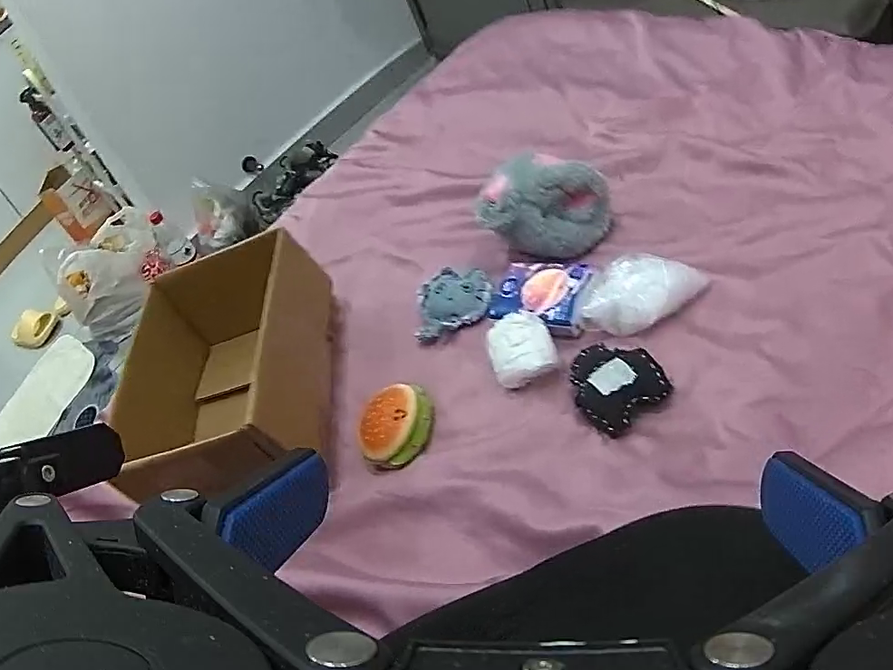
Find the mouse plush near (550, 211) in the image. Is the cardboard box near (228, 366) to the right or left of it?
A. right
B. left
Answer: B
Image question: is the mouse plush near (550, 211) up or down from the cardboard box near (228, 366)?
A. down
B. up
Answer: B
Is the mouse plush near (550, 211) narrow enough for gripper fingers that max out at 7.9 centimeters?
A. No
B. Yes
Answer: A
